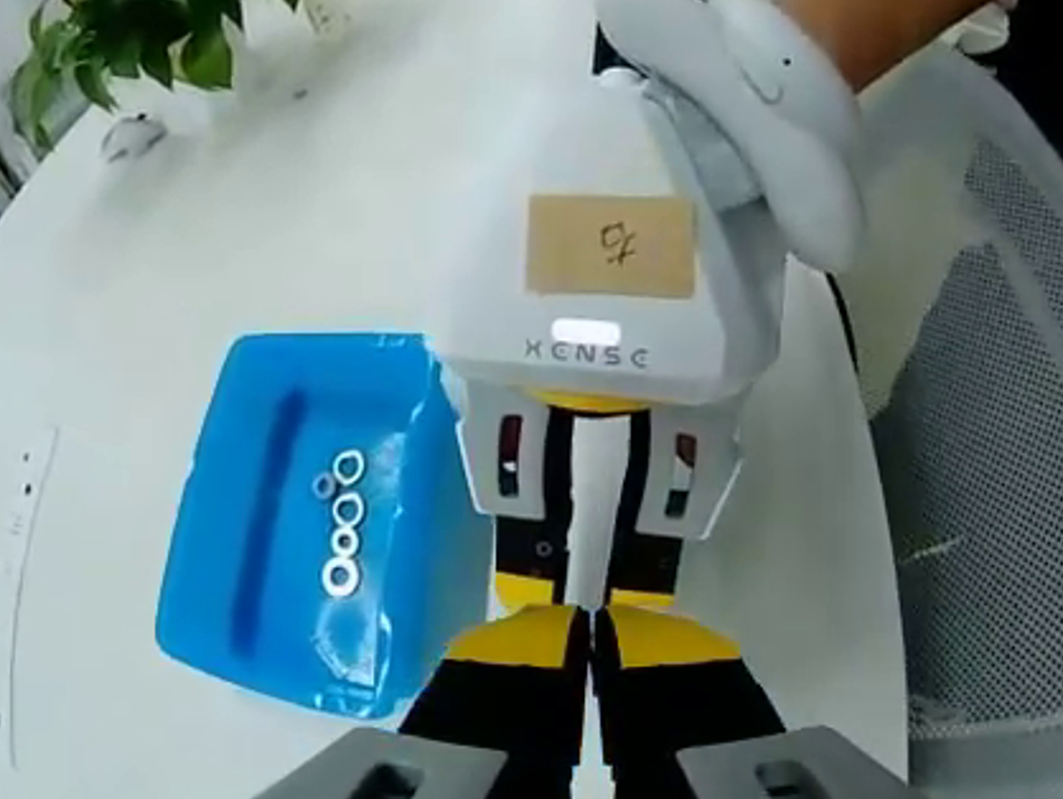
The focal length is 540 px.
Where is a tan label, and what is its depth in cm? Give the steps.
Pixel: (591, 245)
Edges: (530, 240), (693, 248)
Span in pixels = √((693 - 530)² + (248 - 240)²) = 163 px
True span ≈ 2.5 cm
Distance from the camera = focal length · true span / span in pixels = 540 · 2.5 / 163 = 8.3 cm
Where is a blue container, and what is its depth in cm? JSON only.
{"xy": [253, 617], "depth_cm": 20.9}
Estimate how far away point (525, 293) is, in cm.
8.1
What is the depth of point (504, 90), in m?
0.46
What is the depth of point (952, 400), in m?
0.27
